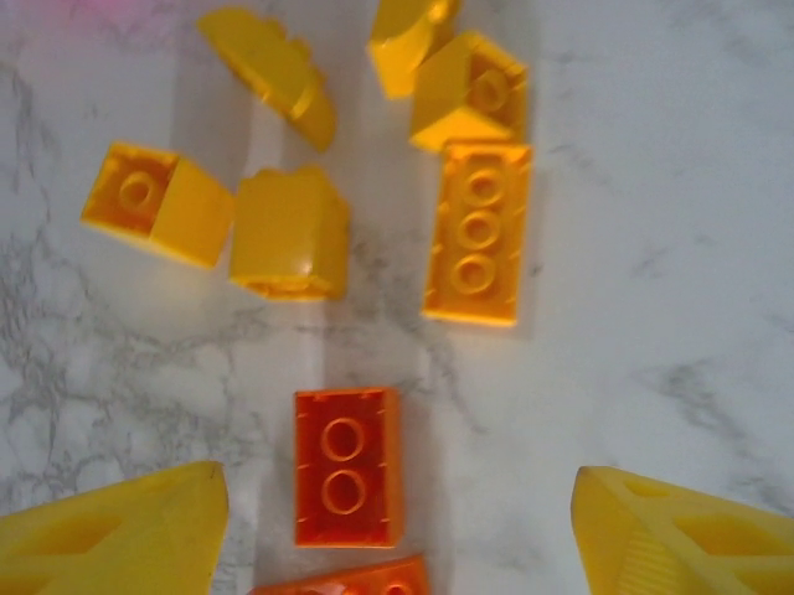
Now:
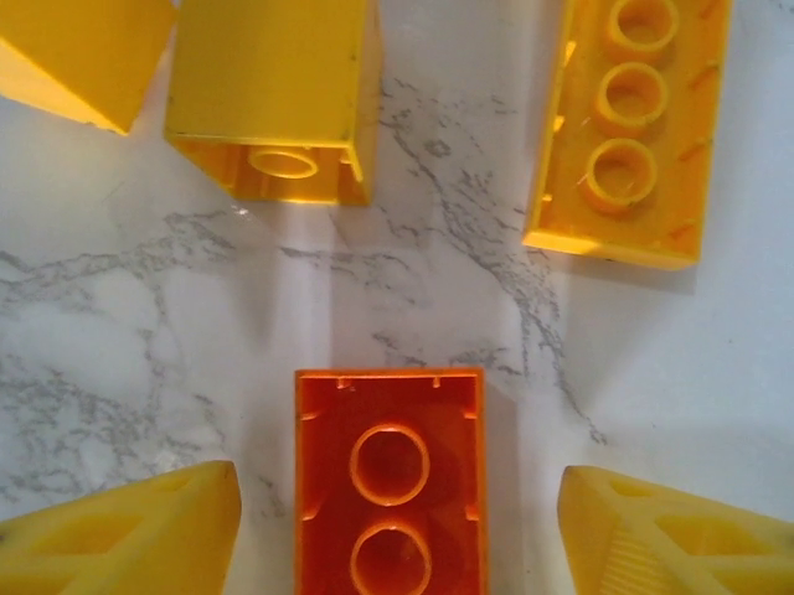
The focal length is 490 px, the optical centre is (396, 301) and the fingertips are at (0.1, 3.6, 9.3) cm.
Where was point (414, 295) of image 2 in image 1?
[370, 349]
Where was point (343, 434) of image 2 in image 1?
[320, 425]
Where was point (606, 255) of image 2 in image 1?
[467, 321]
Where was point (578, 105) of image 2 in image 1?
[450, 237]
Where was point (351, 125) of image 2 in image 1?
[314, 267]
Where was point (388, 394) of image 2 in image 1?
[341, 403]
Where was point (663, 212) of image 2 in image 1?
[499, 295]
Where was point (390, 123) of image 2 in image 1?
[353, 251]
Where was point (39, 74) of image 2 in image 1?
[164, 248]
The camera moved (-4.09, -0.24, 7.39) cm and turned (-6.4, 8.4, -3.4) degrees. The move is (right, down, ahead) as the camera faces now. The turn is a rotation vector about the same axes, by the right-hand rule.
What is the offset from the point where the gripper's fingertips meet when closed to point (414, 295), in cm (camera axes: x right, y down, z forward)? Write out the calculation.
Same point in image 1: (370, 349)
Lens distortion: small
With the camera's turn undone = (370, 349) rotated by (6.4, -8.4, 3.4) degrees = (296, 291)
Shift in x = 296 - 414 = -118 px
Pixels from centre = 296 - 396 = -100 px
Depth = (focal length · move right - pixels from centre · move ahead) / shift = (490 · (-4.09) - (-100) · 7.39) / (-118) = (-2004.1 - (-739)) / (-118) = -1265.1 / (-118) = 10.7 cm
Right of the camera = (x - centre x) · depth / focal length = (414 - 396) · 10.7 / 490 = 0.4 cm
Down from the camera = (y - centre y) · depth / focal length = (295 - 301) · 10.7 / 490 = -0.1 cm
Offset = (right, down, depth) - fingertips = (0.4, -0.1, 10.7) - (0.1, 3.6, 9.3) = (0.3, -3.7, 1.4) cm
Would the fingertips close on that exact spot? no
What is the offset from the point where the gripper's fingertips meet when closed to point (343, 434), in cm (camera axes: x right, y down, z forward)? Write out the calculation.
Same point in image 1: (320, 425)
Lens distortion: small
With the camera's turn undone = (320, 425) rotated by (6.4, -8.4, 3.4) degrees = (241, 364)
Shift in x = 241 - 343 = -102 px
Pixels from centre = 241 - 396 = -155 px
Depth = (focal length · move right - pixels from centre · move ahead) / shift = (490 · (-4.09) - (-155) · 7.39) / (-102) = (-2004.1 - (-1145.45)) / (-102) = -858.65 / (-102) = 8.4 cm
Right of the camera = (x - centre x) · depth / focal length = (343 - 396) · 8.4 / 490 = -0.9 cm
Down from the camera = (y - centre y) · depth / focal length = (434 - 301) · 8.4 / 490 = 2.3 cm
Offset = (right, down, depth) - fingertips = (-0.9, 2.3, 8.4) - (0.1, 3.6, 9.3) = (-1.0, -1.3, -0.9) cm
Would the fingertips close on that exact spot? maybe
